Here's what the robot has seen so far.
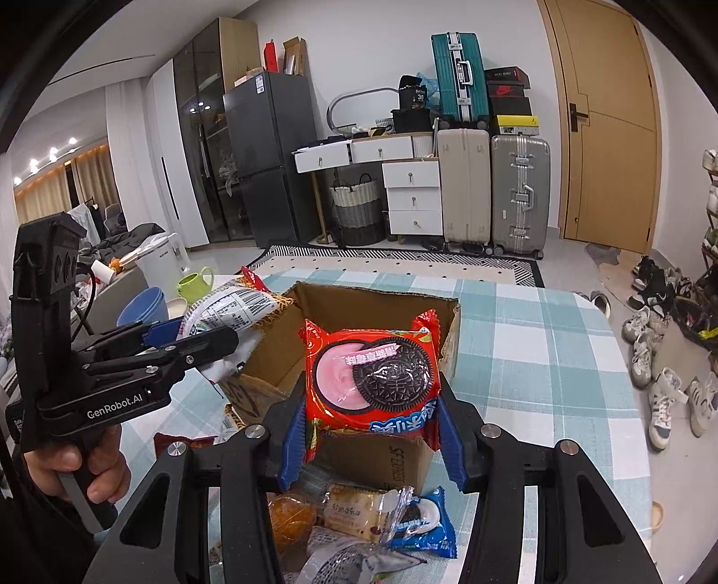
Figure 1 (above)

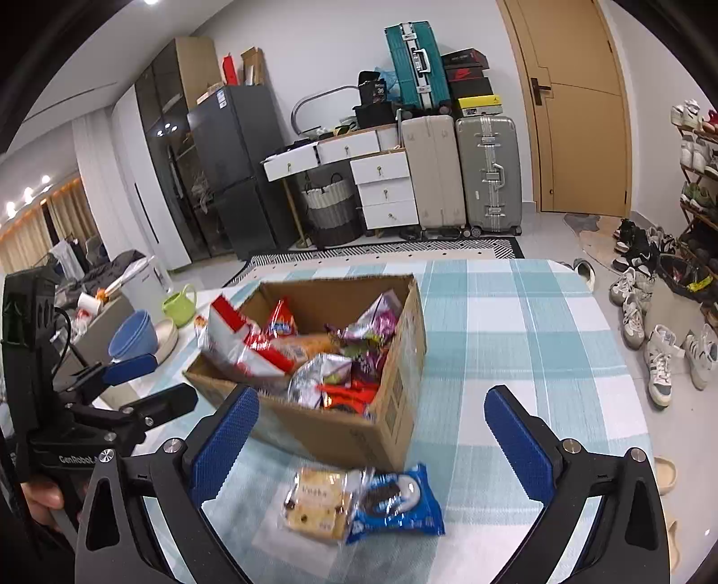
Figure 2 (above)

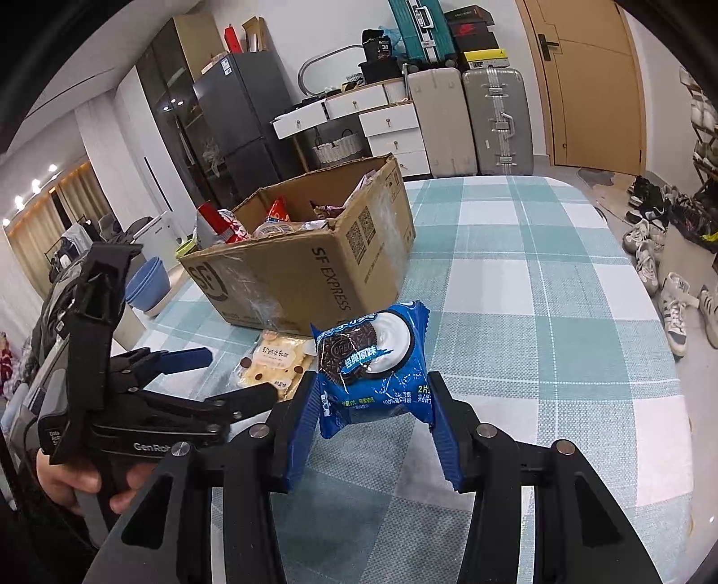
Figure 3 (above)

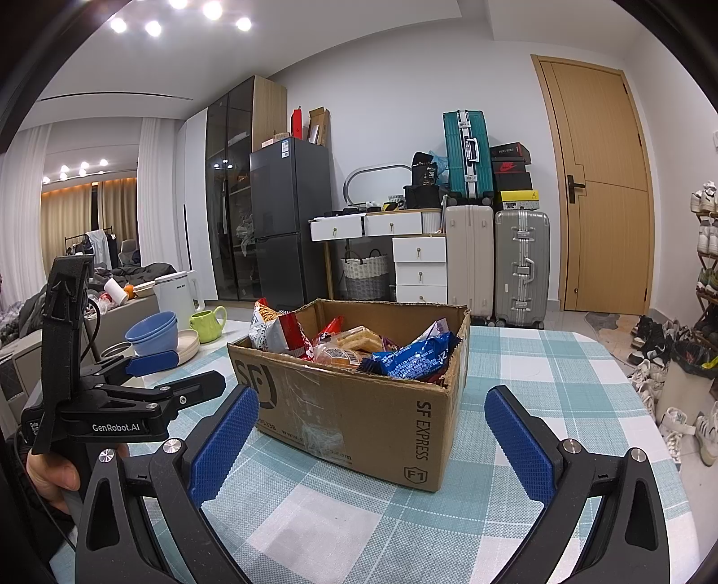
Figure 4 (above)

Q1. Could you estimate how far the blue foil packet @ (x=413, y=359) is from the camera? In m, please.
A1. Looks like 0.19 m.

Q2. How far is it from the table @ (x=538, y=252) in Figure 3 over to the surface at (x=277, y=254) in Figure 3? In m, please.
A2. They're about 0.26 m apart.

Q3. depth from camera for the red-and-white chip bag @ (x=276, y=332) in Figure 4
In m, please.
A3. Looks like 0.22 m.

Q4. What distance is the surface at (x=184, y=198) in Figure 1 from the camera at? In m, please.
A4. 2.55 m or so.

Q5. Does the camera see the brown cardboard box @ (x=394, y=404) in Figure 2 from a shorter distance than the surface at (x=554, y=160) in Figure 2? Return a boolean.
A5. True

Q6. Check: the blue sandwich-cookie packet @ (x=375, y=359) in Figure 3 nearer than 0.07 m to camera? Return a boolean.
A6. False

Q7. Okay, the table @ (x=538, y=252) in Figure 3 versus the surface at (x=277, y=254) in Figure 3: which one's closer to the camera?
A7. The surface at (x=277, y=254) in Figure 3 is closer to the camera.

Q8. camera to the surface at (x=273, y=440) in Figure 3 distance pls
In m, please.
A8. I'd estimate 0.07 m.

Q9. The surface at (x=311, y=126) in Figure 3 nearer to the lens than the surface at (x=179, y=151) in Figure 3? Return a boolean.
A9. True

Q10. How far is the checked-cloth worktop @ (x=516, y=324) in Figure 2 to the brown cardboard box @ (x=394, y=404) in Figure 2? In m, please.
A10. I'd say 0.24 m.

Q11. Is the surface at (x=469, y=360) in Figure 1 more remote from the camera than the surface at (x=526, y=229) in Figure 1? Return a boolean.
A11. False

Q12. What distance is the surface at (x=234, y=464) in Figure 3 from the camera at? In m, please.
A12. The depth is 0.06 m.

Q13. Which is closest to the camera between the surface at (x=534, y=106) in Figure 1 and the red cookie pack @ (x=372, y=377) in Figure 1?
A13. I'd say the red cookie pack @ (x=372, y=377) in Figure 1.

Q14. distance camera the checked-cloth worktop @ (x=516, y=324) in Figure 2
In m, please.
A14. I'd estimate 0.34 m.

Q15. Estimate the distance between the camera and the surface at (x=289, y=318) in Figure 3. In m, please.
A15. About 0.24 m.

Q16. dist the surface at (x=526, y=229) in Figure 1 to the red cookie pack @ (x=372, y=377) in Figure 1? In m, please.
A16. Looks like 1.76 m.

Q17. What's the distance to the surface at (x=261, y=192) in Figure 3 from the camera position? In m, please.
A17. 0.34 m, roughly.

